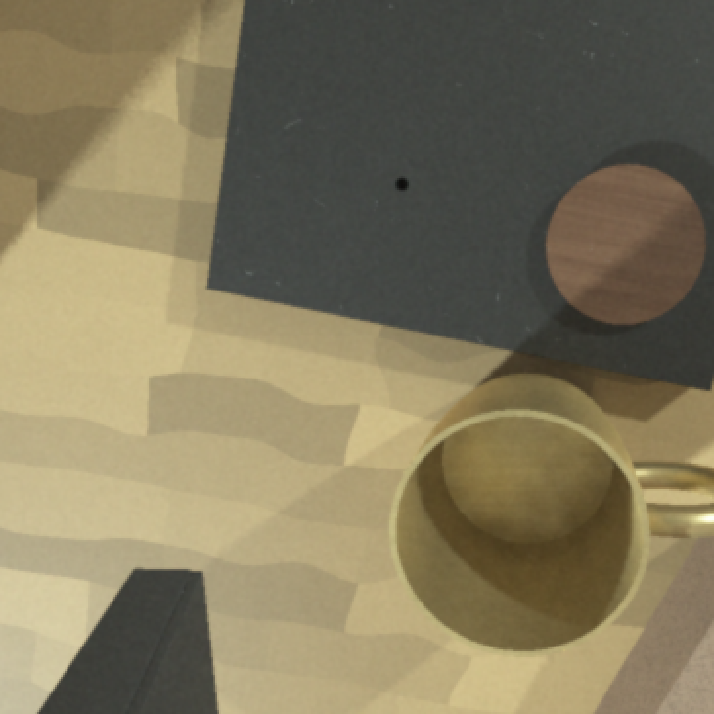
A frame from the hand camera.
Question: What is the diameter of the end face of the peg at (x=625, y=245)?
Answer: 5.1 centimeters

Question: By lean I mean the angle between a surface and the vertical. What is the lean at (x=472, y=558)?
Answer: 4 degrees

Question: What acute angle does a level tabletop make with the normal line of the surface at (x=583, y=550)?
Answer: 4 degrees

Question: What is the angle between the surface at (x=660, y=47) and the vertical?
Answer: 90 degrees

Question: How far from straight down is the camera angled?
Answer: 15 degrees

